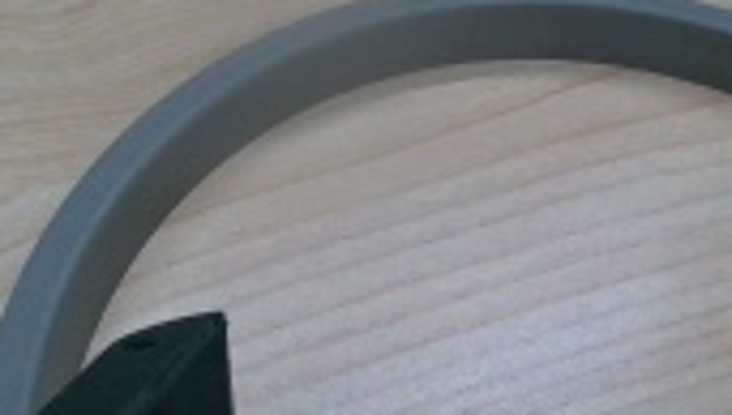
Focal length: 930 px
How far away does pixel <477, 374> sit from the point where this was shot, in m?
Pixel <477, 374> sits about 0.160 metres away.
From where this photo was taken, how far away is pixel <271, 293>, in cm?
16.8 centimetres, roughly.
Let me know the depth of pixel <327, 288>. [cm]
16.9 centimetres, roughly.
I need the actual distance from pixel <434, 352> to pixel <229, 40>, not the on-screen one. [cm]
That's roughly 8.8 centimetres.
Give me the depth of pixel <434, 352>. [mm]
Close to 162 millimetres.
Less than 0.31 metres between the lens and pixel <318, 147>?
Yes
